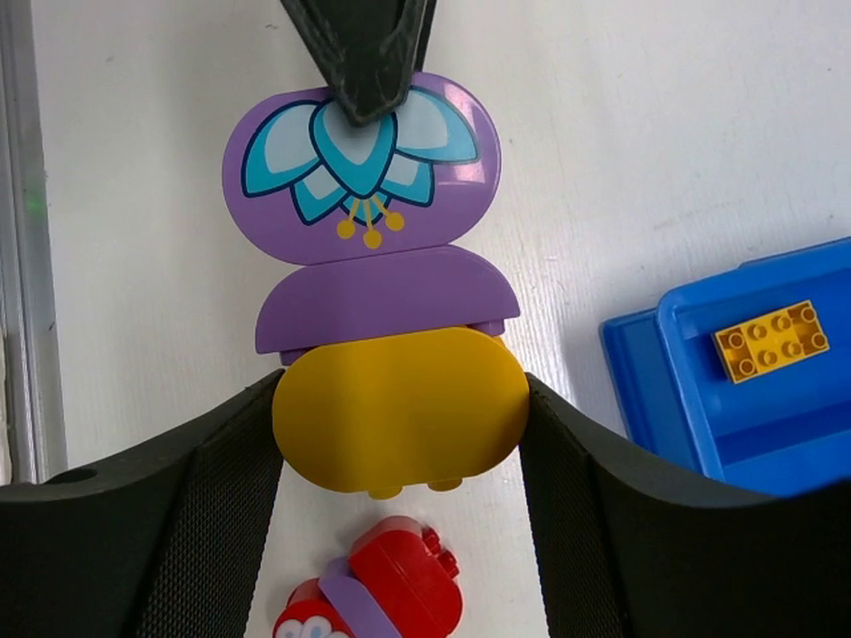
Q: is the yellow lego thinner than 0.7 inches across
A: No.
